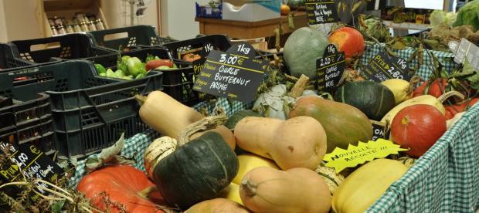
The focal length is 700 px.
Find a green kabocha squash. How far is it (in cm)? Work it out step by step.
Position in the image: (196, 170)
Endpoints: (160, 191), (232, 150)
Size in the image = √((232 - 160)² + (191 - 150)²) = 83 px
Physical size ≈ 19.9 cm
Distance = focal length × physical size / size in the image = 700 × 19.9 / 83 = 167.8 cm
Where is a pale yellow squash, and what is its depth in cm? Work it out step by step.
Position in the image: (174, 116)
Endpoints: (137, 99), (234, 140)
Size in the image = √((234 - 137)² + (140 - 99)²) = 105 px
Physical size ≈ 30.2 cm
Distance = focal length × physical size / size in the image = 700 × 30.2 / 105 = 201.3 cm
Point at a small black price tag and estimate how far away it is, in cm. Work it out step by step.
Position in the image: (231, 75)
Endpoints: (196, 78), (263, 72)
Size in the image = √((263 - 196)² + (78 - 72)²) = 67 px
Physical size ≈ 20.2 cm
Distance = focal length × physical size / size in the image = 700 × 20.2 / 67 = 211.0 cm
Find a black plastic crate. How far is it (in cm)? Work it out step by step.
Position in the image: (170, 77)
Endpoints: (87, 58), (198, 92)
Size in the image = √((198 - 87)² + (92 - 58)²) = 116 px
Physical size ≈ 36.9 cm
Distance = focal length × physical size / size in the image = 700 × 36.9 / 116 = 222.7 cm
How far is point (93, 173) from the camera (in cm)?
177.6
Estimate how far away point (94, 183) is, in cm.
173.6
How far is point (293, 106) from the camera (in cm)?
205.9
